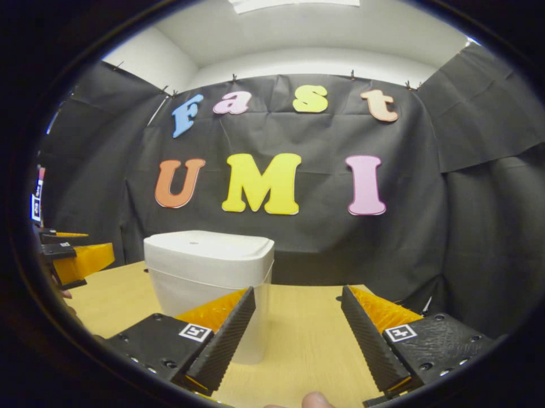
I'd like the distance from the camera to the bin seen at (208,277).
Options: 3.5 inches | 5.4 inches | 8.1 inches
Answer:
8.1 inches
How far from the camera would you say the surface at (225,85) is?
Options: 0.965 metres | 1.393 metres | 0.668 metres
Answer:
0.965 metres
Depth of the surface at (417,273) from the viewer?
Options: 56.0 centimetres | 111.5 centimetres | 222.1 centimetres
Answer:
56.0 centimetres
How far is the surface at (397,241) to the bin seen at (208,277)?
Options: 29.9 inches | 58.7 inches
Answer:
29.9 inches
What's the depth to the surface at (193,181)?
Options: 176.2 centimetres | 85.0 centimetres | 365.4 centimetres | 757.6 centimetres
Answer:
85.0 centimetres
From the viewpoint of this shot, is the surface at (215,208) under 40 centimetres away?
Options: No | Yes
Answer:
No
